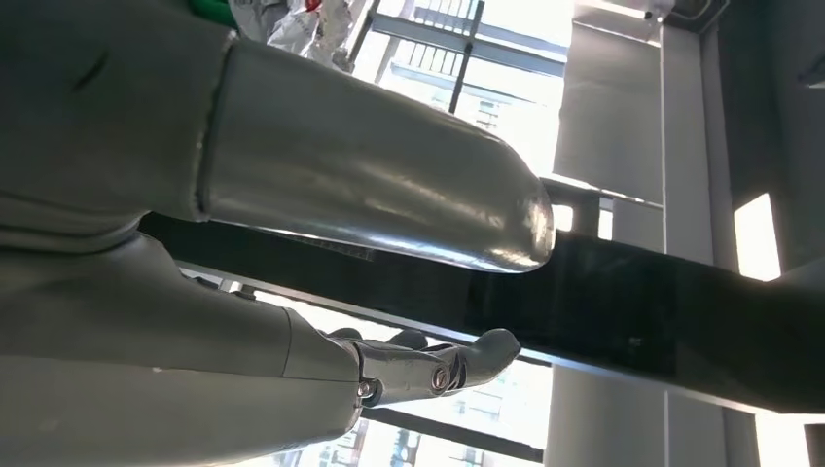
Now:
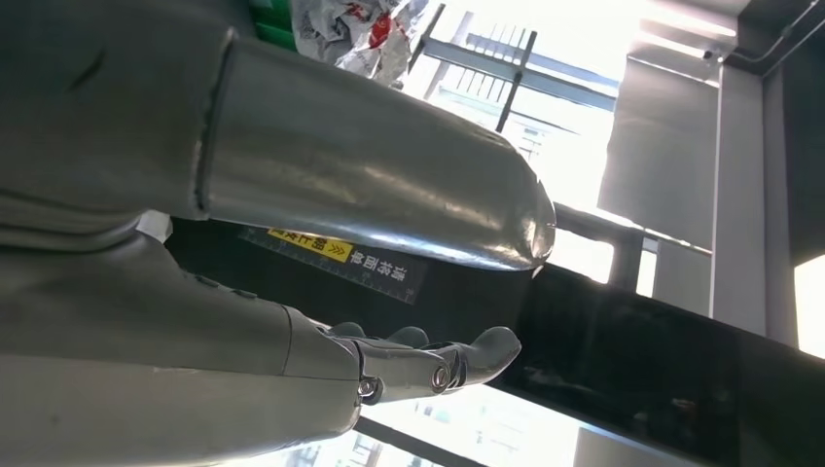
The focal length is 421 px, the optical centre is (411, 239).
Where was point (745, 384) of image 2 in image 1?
[682, 308]
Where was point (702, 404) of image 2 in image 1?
[647, 329]
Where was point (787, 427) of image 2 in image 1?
[718, 340]
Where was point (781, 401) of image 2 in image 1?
[713, 318]
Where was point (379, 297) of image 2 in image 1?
[343, 263]
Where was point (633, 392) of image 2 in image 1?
[586, 326]
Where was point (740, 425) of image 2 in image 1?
[679, 344]
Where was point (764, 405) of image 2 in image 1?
[698, 324]
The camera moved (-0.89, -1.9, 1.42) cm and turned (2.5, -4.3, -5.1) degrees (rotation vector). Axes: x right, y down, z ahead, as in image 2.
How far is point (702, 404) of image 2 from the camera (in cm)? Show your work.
Same point in image 1: (647, 329)
Lens distortion: small
With the camera's turn undone = (647, 329) rotated by (-2.5, 4.3, 5.1) degrees = (683, 376)
Parallax in y = 376 - 404 = -28 px
Pixels from centre = 376 - 239 = 137 px
Depth = (focal length * move down - pixels from centre * move ahead) / parallax = (421 * (-1.9) - 137 * 1.42) / (-28) = (-799.9 - 194.54) / (-28) = -994.44 / (-28) = 35.5 cm
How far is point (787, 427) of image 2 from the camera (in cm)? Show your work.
Same point in image 1: (718, 340)
Lens distortion: small
With the camera's turn undone = (718, 340) rotated by (-2.5, 4.3, 5.1) degrees = (762, 397)
Parallax in y = 397 - 427 = -30 px
Pixels from centre = 397 - 239 = 158 px
Depth = (focal length * move down - pixels from centre * move ahead) / parallax = (421 * (-1.9) - 158 * 1.42) / (-30) = (-799.9 - 224.36) / (-30) = -1024.26 / (-30) = 34.1 cm
